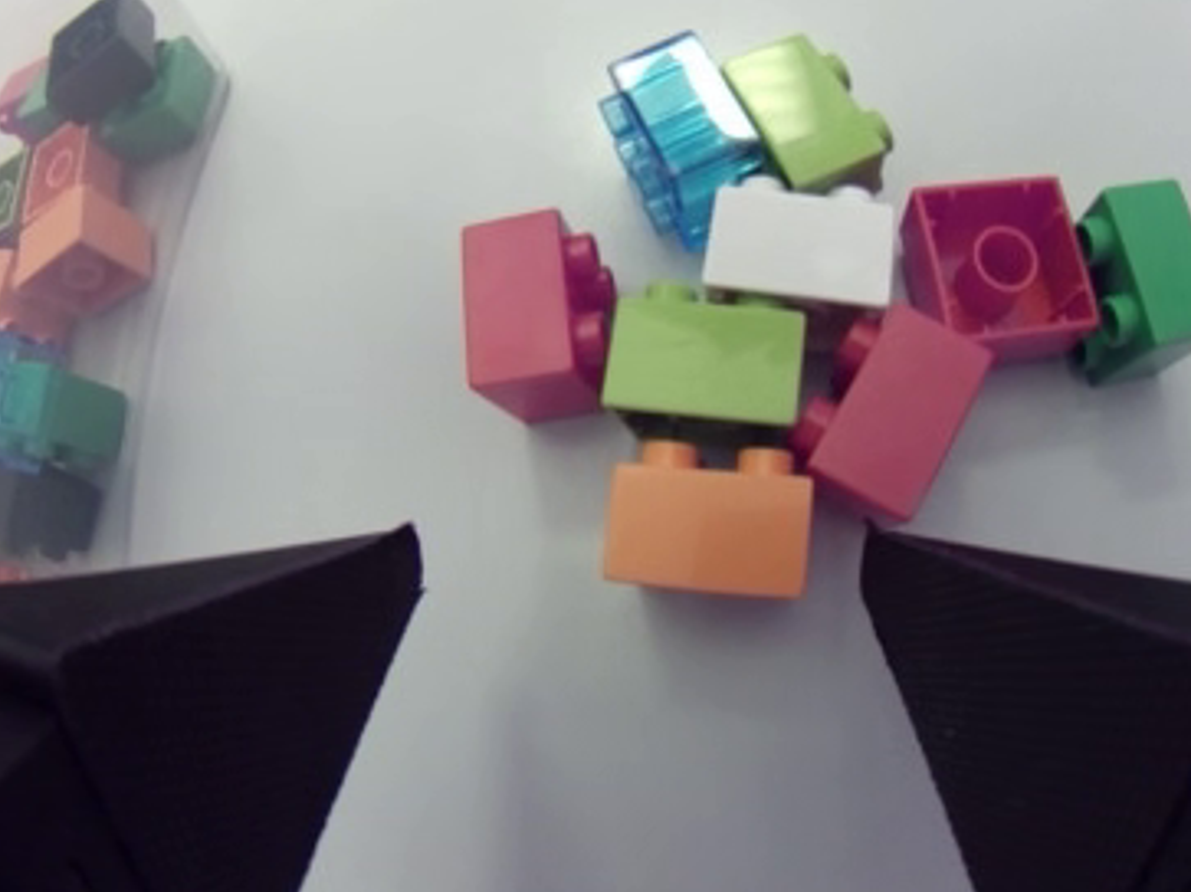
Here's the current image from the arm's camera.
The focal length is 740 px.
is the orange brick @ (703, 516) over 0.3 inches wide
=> yes
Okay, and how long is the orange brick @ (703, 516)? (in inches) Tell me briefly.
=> Looks like 1.2 inches.
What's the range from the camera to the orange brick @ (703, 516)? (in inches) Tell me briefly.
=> It's about 4.4 inches away.
